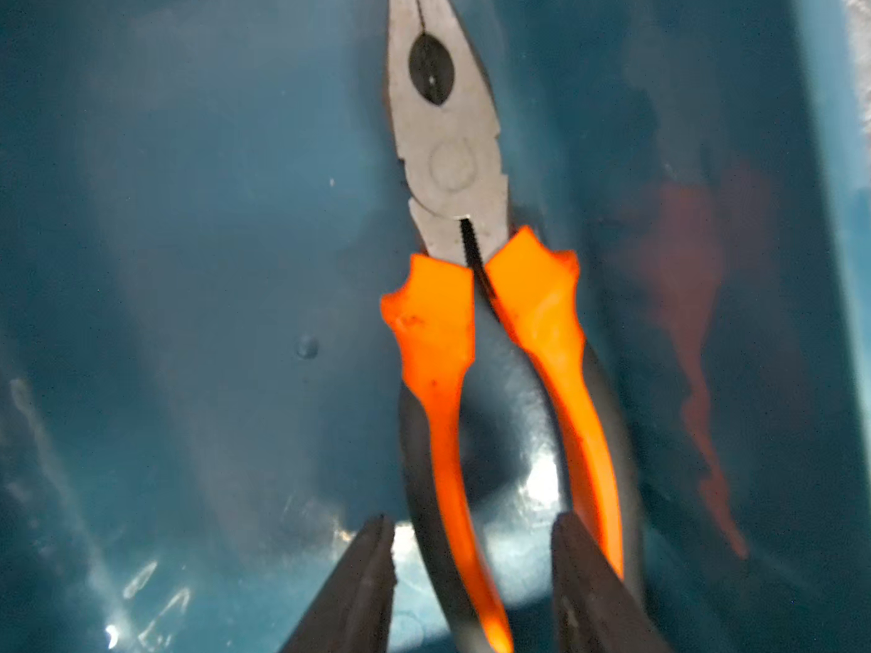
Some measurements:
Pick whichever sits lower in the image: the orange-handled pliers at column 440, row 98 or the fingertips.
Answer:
the fingertips
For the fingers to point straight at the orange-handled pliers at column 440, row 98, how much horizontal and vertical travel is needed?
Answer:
0.5 centimetres to the left, 8.3 centimetres up
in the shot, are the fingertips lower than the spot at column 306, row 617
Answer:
no
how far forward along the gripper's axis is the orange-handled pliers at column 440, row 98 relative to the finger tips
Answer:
3.5 centimetres
